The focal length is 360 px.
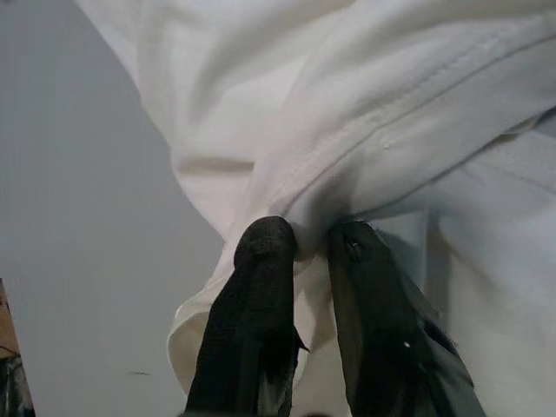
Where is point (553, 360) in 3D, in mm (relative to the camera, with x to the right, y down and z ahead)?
(65, 36, 82)

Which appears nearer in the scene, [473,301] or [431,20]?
[431,20]

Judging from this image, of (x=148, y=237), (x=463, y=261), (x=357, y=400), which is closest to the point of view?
(x=357, y=400)

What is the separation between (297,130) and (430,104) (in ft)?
0.10

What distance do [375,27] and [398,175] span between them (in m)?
0.03

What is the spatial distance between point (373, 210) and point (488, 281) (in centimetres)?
3.3

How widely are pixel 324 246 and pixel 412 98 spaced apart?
0.04 meters

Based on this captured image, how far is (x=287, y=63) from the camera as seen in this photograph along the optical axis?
104 mm

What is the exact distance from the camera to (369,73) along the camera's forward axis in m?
0.08

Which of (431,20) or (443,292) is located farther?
(443,292)

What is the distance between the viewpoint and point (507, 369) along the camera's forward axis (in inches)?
3.52

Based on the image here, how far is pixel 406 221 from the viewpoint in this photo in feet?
0.30

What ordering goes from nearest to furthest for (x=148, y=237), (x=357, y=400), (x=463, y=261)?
(x=357, y=400) → (x=463, y=261) → (x=148, y=237)

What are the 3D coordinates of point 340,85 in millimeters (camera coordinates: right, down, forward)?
(14, -29, 81)

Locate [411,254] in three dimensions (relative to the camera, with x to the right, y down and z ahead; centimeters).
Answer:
(3.6, 1.2, 9.5)

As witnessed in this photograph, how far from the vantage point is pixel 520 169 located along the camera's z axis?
0.08 m

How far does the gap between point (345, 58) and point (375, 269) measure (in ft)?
0.16

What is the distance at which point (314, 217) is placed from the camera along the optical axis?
91 mm

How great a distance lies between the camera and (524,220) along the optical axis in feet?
0.27

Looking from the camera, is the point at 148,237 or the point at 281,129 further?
the point at 148,237

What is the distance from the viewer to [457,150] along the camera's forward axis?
0.262ft

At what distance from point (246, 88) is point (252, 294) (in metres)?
0.07

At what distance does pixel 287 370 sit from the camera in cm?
6.4
